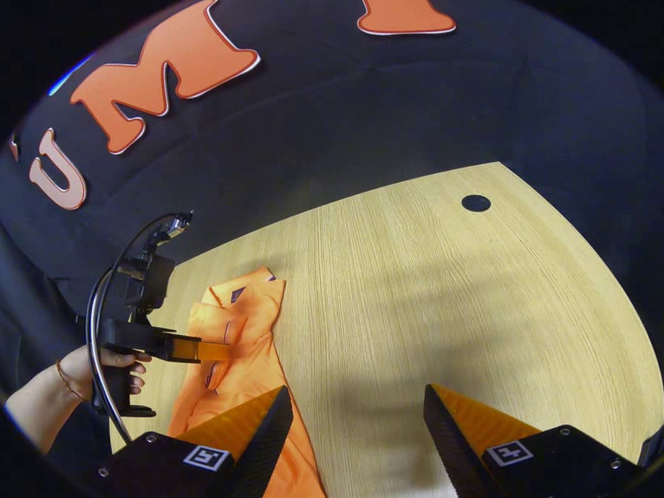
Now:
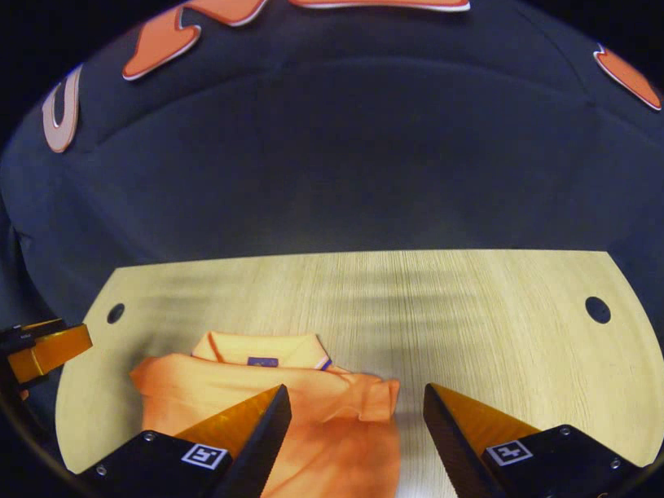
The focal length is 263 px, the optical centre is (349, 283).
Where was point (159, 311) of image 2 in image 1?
[181, 290]
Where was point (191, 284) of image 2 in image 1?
[198, 268]
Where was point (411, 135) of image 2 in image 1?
[275, 141]
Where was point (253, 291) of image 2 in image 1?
[235, 257]
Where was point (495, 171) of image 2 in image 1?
[338, 138]
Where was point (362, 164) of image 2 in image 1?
[261, 165]
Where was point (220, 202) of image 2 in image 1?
[199, 210]
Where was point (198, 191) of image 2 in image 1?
[184, 207]
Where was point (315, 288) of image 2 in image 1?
[268, 244]
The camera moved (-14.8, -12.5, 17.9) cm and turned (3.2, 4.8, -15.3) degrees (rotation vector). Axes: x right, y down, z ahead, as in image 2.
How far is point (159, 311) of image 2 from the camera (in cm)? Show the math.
Same point in image 1: (181, 290)
Lens distortion: too large to triangulate
Depth by eye ~ 36.1 cm
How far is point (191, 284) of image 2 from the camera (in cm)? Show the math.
Same point in image 1: (198, 268)
Lens distortion: too large to triangulate
Depth by eye ~ 40.2 cm
